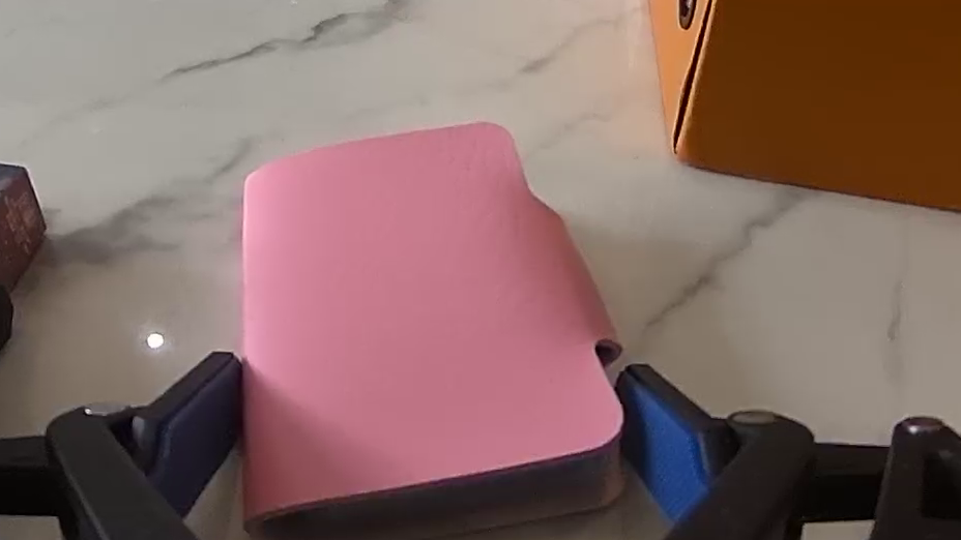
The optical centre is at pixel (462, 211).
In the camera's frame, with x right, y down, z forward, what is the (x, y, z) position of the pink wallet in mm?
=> (-1, 23, 140)
